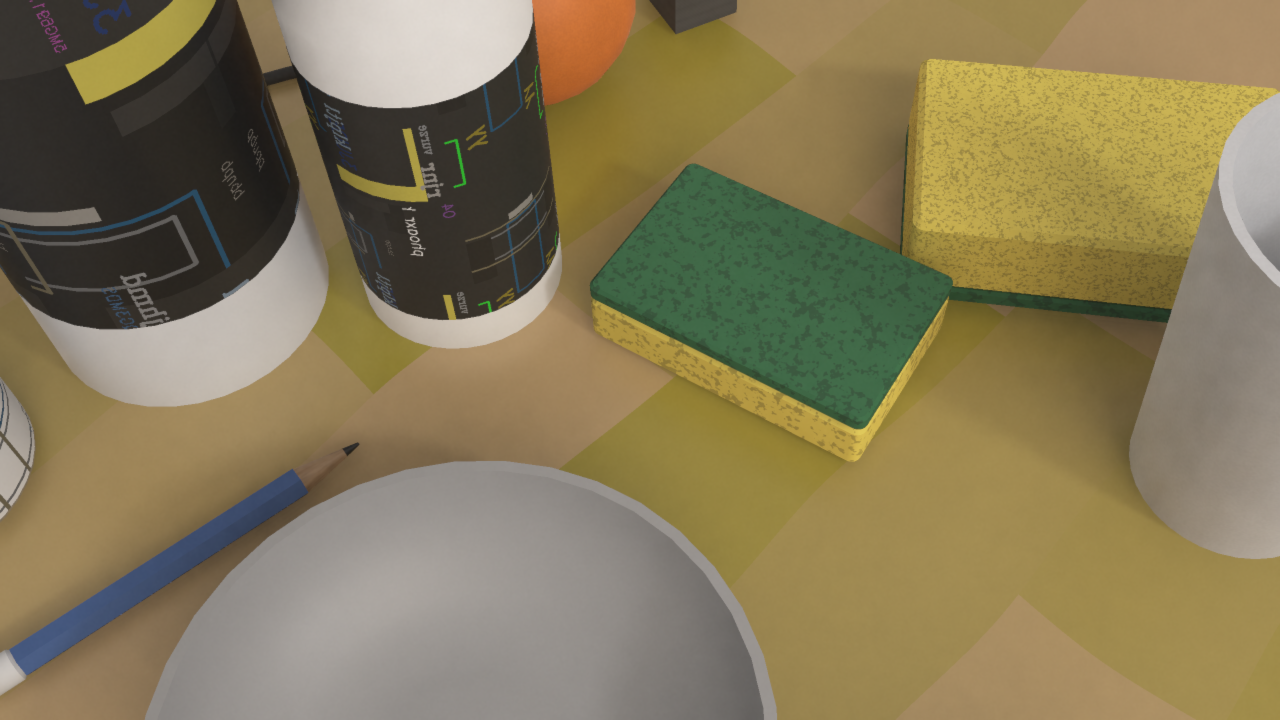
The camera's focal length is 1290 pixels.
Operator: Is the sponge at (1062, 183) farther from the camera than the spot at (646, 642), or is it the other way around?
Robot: The sponge at (1062, 183) is farther.
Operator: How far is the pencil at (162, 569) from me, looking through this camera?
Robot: Around 35.3 centimetres.
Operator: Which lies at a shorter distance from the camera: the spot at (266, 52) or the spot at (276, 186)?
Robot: It's the spot at (276, 186).
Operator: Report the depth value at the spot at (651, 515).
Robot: The depth is 32.6 centimetres.
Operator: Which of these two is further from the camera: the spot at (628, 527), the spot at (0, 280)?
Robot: The spot at (0, 280).
